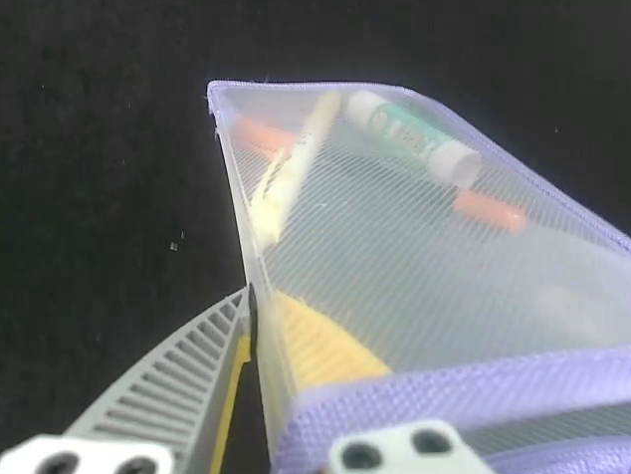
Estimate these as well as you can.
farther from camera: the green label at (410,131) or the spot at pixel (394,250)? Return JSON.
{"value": "green label at (410,131)"}
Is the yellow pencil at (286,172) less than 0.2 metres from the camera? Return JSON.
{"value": false}
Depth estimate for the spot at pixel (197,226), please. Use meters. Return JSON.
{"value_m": 0.247}
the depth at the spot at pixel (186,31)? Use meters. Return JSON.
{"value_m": 0.240}
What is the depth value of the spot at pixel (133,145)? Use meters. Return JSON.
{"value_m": 0.239}
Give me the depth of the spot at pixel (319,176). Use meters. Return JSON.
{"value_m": 0.245}
